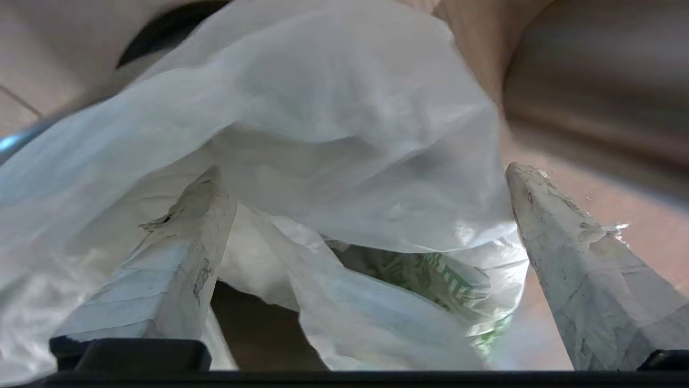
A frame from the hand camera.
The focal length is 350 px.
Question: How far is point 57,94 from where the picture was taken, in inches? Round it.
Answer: approx. 12 inches

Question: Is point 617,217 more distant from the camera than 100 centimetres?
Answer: no

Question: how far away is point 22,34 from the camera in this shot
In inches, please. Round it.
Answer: approx. 11 inches

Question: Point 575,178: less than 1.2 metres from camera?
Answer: yes

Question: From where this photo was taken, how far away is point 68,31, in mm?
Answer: approx. 295 millimetres

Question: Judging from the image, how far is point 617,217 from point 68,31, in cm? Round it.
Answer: approx. 89 centimetres

